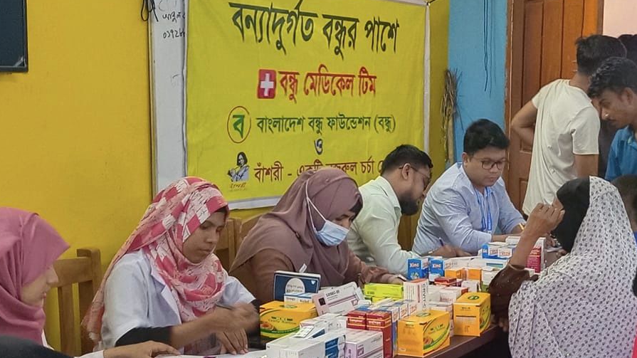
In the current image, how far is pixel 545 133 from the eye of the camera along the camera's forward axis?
527 centimetres

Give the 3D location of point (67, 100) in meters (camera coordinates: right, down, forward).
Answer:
(-1.04, -0.32, 4.05)

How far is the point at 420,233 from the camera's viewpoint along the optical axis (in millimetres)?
5038

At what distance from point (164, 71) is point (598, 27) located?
2.99 m

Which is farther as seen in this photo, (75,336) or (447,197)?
(447,197)

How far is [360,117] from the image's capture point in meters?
5.97

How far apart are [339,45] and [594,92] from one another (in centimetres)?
181

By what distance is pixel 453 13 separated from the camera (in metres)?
7.09

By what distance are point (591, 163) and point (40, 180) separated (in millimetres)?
2804

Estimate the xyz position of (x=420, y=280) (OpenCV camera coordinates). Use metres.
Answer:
(0.39, 0.38, 3.60)

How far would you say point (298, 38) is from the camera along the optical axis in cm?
535

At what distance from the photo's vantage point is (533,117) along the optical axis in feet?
19.6

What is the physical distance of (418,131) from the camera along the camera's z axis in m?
6.71

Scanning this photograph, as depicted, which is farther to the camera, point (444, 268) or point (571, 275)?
point (444, 268)

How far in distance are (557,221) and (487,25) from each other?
11.8 ft

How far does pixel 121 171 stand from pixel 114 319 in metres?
1.24

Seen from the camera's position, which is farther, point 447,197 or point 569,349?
point 447,197

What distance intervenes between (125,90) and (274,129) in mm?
1087

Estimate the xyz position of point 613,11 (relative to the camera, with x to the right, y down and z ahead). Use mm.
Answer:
(2678, -1515, 8673)

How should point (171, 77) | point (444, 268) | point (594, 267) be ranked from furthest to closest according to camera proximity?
point (171, 77) → point (444, 268) → point (594, 267)

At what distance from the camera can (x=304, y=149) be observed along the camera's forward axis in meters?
5.47

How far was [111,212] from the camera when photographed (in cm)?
429

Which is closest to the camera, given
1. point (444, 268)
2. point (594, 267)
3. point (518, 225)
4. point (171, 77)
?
point (594, 267)
